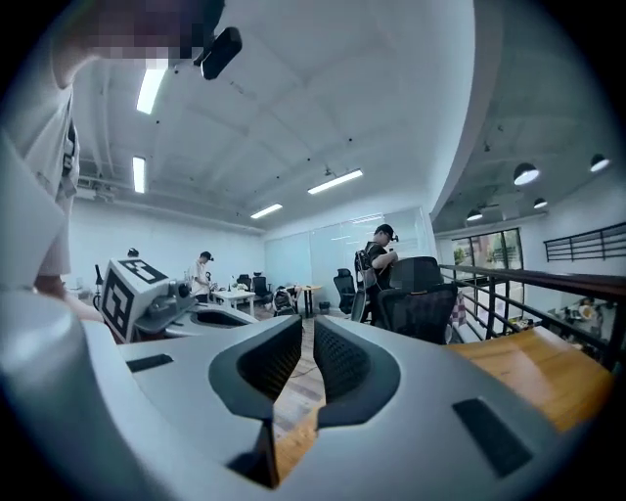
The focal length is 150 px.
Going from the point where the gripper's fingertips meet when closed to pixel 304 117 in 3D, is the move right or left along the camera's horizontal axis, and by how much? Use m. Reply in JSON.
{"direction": "left", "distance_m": 0.122}

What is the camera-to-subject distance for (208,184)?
3.588 metres

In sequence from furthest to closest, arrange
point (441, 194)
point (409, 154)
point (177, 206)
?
point (177, 206) → point (409, 154) → point (441, 194)

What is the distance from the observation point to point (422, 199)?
2.803 meters

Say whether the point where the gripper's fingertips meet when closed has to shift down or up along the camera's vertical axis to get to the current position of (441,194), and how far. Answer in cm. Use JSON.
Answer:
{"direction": "up", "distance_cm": 91.3}

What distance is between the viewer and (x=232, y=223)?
4498 mm

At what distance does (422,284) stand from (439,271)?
16.4 centimetres

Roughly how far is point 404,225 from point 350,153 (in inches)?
81.30

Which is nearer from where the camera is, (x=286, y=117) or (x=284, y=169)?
(x=286, y=117)

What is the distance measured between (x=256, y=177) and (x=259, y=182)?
23.4 cm

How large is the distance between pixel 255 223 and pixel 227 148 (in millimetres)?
3079

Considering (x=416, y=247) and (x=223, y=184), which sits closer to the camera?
(x=416, y=247)

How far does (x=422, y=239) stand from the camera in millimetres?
2876

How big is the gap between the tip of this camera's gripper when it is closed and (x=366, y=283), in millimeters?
1524

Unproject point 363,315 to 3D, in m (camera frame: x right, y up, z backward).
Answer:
(0.557, -0.742, -1.472)

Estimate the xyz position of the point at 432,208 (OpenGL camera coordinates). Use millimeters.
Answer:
(2471, 787, -2478)

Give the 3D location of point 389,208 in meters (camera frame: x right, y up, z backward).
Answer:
(1.865, 0.923, -3.248)

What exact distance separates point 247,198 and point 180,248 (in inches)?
104.27

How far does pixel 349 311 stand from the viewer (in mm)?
2429

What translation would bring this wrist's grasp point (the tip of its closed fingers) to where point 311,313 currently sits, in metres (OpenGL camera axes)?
(-0.008, -1.723, -3.646)

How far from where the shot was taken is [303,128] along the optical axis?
91.73 inches

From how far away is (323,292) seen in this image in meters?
4.125

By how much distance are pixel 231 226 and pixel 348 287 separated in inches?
175.75

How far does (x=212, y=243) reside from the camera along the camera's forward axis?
14.092 ft

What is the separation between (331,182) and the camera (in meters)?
2.786

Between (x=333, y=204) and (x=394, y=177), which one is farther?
(x=333, y=204)

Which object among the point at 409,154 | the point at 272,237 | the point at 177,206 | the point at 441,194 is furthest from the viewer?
the point at 272,237
